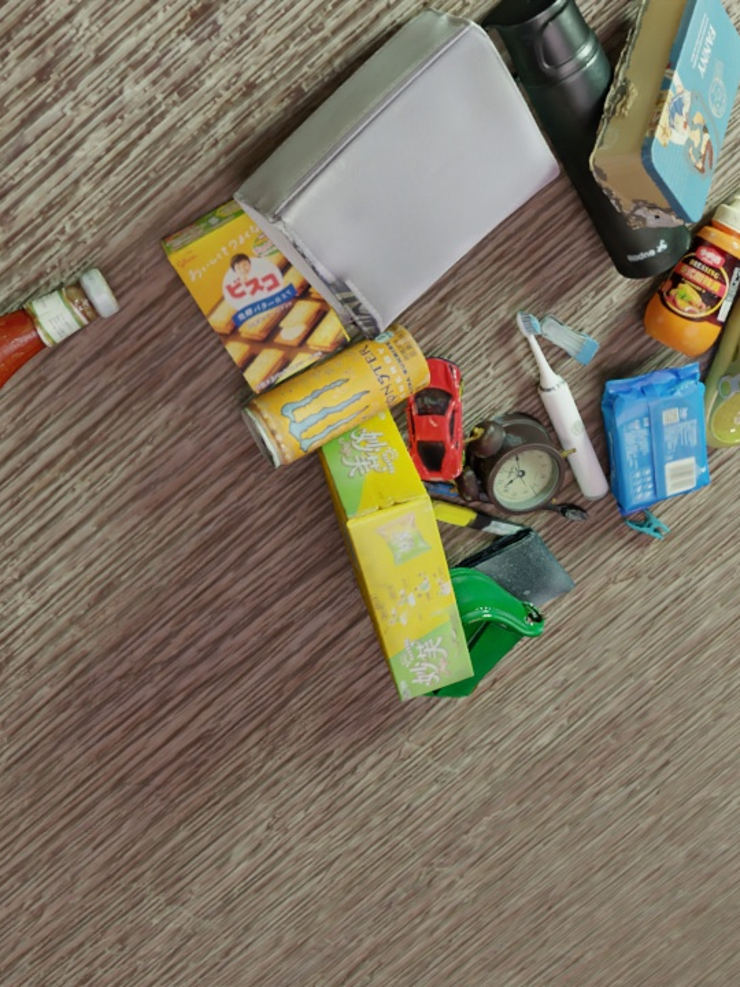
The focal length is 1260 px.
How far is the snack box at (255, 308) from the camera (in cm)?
95.6
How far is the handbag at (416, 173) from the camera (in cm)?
90.2
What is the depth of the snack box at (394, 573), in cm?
106.3
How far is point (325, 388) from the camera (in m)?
0.976
